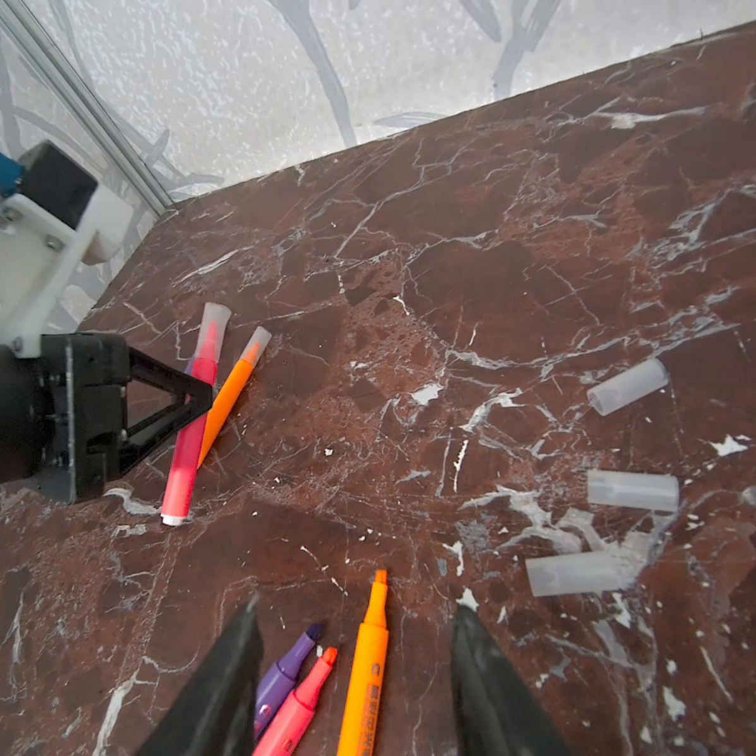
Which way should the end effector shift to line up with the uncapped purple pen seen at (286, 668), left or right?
Going by the photo, left.
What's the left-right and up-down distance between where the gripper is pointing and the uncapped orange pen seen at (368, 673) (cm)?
About 0.8 cm right and 11.7 cm down.
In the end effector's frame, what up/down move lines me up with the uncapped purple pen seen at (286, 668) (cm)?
It's 13.3 cm down in the gripper's frame.
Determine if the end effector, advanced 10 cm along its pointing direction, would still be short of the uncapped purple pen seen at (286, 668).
no
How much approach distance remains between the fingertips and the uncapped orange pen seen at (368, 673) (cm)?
Estimated 5.9 cm.
